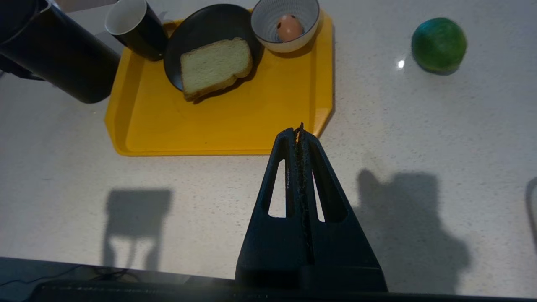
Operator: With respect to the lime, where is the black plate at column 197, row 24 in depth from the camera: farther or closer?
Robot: farther
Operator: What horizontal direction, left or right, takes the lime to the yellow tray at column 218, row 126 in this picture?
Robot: left
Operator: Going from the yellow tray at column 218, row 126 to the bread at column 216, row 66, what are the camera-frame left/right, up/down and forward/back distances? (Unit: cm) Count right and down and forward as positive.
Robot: (-0.4, -10.7, +0.0)
